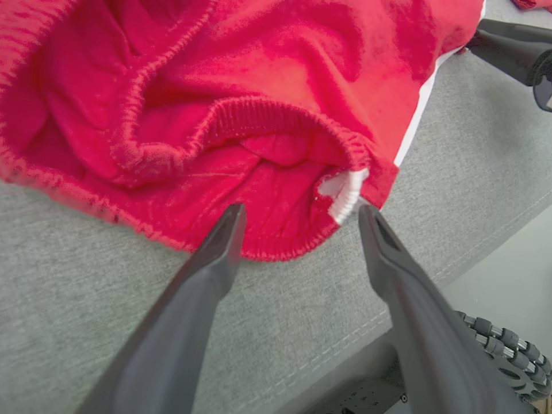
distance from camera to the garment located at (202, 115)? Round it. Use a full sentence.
The distance from the camera to the garment located at (202, 115) is 0.11 m.

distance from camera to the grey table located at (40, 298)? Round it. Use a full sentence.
The distance from the camera to the grey table located at (40, 298) is 0.10 m.

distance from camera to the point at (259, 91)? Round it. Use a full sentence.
The distance from the camera to the point at (259, 91) is 0.11 m.

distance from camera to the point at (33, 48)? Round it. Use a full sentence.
The distance from the camera to the point at (33, 48) is 0.07 m.

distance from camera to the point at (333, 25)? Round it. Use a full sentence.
The distance from the camera to the point at (333, 25) is 0.13 m.

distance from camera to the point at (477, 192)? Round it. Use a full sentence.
The distance from the camera to the point at (477, 192) is 0.19 m.

